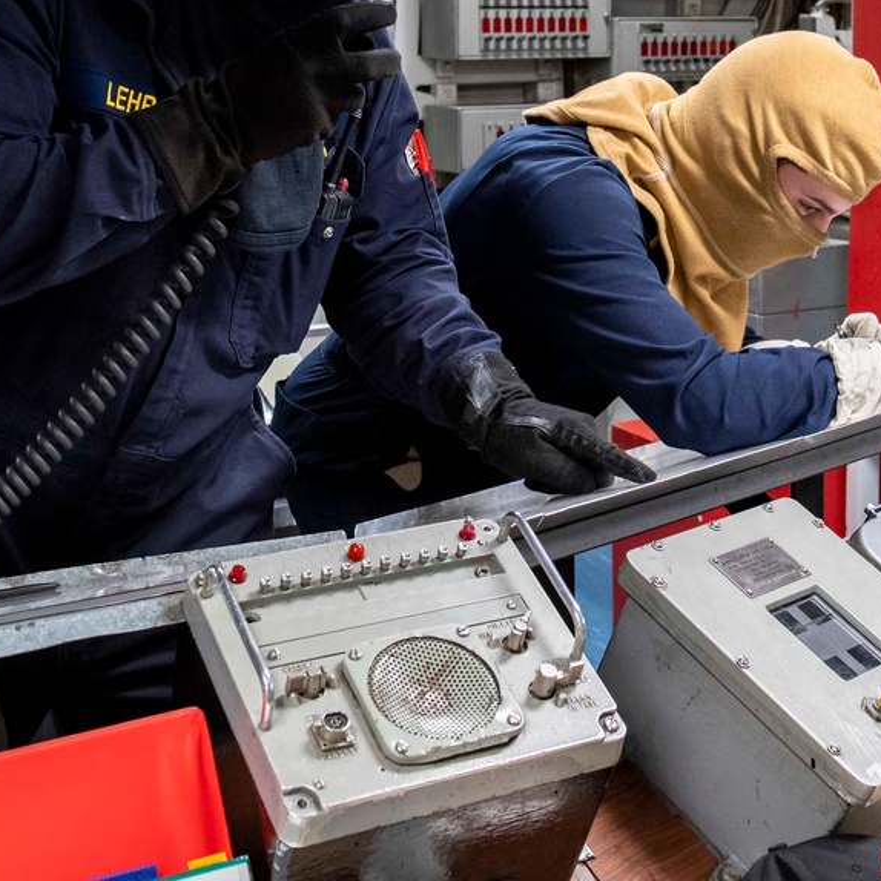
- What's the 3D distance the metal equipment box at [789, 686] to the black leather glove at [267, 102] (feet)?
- 2.0 feet.
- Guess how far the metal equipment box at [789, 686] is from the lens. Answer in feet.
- 5.7 feet.
